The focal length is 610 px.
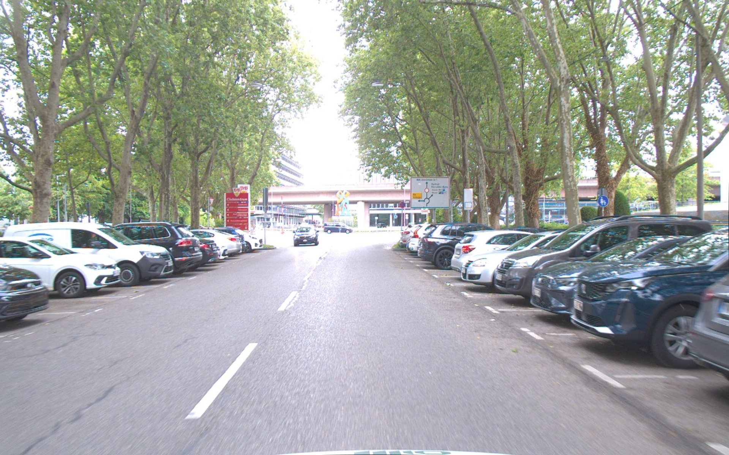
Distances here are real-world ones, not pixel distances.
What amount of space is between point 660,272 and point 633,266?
1.52 ft

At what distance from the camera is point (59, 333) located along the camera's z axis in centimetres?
922

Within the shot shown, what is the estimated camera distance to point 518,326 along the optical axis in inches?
378

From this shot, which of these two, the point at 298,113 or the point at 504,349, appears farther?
the point at 298,113

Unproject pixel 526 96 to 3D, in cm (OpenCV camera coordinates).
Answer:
(1287, -1006, 5053)

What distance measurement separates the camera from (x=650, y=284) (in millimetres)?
6958

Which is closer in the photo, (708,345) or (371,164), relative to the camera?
(708,345)

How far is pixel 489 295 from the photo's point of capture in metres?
13.6

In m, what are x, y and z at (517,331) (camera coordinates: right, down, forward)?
(2.18, 1.52, 9.08)

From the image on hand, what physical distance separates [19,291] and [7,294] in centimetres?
22

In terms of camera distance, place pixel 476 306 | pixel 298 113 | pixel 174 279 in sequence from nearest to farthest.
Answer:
pixel 476 306 → pixel 174 279 → pixel 298 113

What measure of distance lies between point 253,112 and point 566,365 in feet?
129

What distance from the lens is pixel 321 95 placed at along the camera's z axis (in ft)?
191

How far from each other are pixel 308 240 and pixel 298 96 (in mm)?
14363

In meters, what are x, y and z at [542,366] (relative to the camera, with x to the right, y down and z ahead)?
(1.92, 1.52, 6.87)

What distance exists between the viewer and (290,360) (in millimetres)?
7141

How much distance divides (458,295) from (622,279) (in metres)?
6.82

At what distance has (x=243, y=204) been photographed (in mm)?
44372

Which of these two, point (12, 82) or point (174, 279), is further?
point (12, 82)

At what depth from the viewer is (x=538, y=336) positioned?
8.67 m

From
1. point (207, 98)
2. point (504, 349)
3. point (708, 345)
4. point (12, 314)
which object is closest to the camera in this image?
point (708, 345)

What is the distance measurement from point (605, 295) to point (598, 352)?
730 mm

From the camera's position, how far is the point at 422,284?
16044 millimetres
